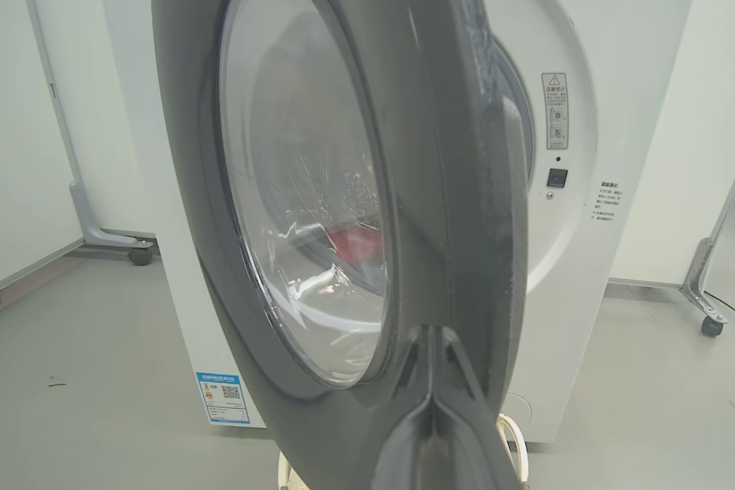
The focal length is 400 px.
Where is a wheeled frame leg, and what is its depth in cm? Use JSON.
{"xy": [715, 320], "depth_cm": 106.4}
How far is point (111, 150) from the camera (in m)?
1.017
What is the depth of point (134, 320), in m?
0.915
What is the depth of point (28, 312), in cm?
88.9
